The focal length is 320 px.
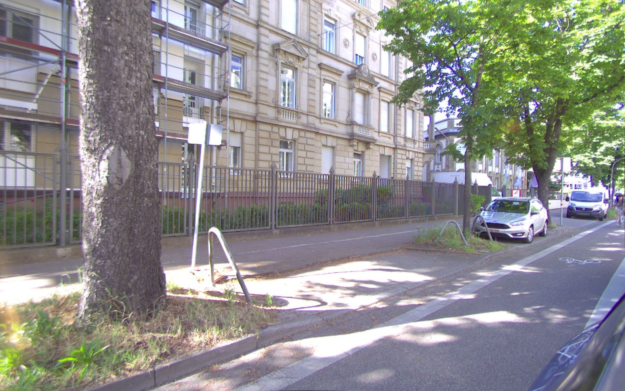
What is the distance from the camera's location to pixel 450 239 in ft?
29.9

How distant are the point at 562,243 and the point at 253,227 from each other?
9.82m

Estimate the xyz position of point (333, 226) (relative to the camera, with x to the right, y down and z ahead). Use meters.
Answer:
(0.90, 1.17, 11.37)

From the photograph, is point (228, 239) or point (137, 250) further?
point (228, 239)

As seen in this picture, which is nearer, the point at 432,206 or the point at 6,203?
the point at 6,203

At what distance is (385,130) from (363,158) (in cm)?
308

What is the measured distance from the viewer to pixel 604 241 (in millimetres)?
11003

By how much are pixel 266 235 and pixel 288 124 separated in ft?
29.7

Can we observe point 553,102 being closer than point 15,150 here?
No

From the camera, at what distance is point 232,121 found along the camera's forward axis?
1533cm

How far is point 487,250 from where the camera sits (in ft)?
28.4

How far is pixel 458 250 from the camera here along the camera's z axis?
8390mm

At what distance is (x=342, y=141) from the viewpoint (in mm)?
20546

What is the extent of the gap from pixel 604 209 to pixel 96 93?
2978 cm

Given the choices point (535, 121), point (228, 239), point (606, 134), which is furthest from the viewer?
point (606, 134)

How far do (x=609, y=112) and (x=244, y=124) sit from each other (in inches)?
1200

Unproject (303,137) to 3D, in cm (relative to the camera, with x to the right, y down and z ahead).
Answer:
(-26, -293, 1807)

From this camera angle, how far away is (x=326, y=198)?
12.6 metres

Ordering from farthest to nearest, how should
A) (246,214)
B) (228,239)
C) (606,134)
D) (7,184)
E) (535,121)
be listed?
(606,134), (535,121), (246,214), (228,239), (7,184)

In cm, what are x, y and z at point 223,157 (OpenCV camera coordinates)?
(-393, -155, 1504)

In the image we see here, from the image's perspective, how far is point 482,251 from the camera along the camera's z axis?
8.41 metres

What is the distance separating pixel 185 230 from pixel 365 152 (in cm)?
1619

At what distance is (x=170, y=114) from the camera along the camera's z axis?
1338 cm
